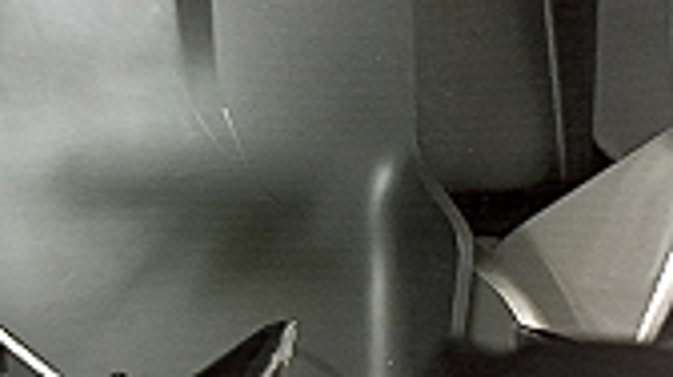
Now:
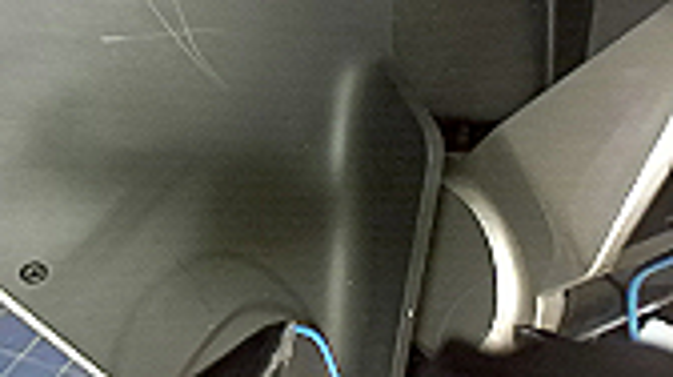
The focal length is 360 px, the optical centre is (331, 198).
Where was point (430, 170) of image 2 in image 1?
[461, 259]
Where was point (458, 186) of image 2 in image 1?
[489, 274]
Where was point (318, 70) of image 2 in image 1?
[354, 171]
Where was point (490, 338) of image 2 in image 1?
out of view
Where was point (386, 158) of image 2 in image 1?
[419, 246]
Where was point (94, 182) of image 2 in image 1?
[167, 290]
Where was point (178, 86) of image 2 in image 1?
[237, 200]
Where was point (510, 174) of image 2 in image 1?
[537, 264]
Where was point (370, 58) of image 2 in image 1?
[399, 155]
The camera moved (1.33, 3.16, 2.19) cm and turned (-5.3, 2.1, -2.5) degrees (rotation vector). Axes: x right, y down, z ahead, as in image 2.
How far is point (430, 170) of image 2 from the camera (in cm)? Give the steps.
Match in image 1: (461, 259)
Lens distortion: small
Without the rotation = (461, 259) rotated by (5.3, -2.1, 2.5) degrees = (443, 230)
Disparity in y = 230 − 170 = 60 px
Pixels from centre = 230 − 198 = 32 px
Depth = (focal length × move down − pixels from centre × move ahead) ÷ disparity = (360 × 3.16 − 32 × 2.19) ÷ 60 = (1137.6 − 70.08) ÷ 60 = 1067.52 ÷ 60 = 17.8 cm
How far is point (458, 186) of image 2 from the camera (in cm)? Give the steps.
Match in image 1: (489, 274)
Lens distortion: small
Without the rotation = (489, 274) rotated by (5.3, -2.1, 2.5) degrees = (469, 245)
Disparity in y = 245 − 186 = 59 px
Pixels from centre = 245 − 198 = 47 px
Depth = (focal length × move down − pixels from centre × move ahead) ÷ disparity = (360 × 3.16 − 47 × 2.19) ÷ 59 = (1137.6 − 102.93) ÷ 59 = 1034.67 ÷ 59 = 17.5 cm
